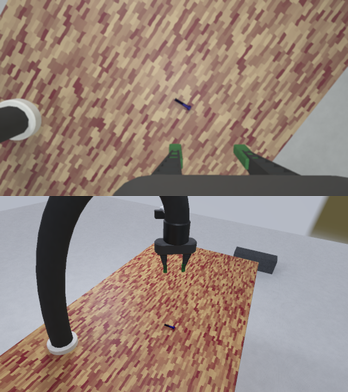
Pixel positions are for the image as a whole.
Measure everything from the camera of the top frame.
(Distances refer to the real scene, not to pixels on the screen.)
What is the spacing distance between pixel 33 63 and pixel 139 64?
22.5 centimetres

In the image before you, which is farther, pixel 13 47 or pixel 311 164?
pixel 311 164

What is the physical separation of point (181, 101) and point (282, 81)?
0.241 meters

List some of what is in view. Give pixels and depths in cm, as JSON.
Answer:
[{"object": "bolt", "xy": [183, 104], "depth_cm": 38.2}]

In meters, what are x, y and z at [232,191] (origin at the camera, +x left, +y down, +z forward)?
(-0.022, 0.035, 0.063)

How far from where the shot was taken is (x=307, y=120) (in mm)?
1287

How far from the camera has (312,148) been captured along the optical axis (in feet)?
4.347

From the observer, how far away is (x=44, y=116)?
382 mm

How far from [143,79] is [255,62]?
10.06 inches

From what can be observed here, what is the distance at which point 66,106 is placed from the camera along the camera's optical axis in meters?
0.381

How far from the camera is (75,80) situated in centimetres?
37.3

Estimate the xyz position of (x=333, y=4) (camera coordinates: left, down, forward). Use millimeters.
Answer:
(-351, -205, 372)

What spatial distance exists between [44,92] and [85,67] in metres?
0.108

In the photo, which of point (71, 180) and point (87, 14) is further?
point (71, 180)

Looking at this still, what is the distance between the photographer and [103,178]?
41.2cm

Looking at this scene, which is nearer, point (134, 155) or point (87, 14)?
point (87, 14)

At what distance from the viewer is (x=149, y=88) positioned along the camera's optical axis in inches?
15.06

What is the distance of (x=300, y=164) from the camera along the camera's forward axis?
4.405ft
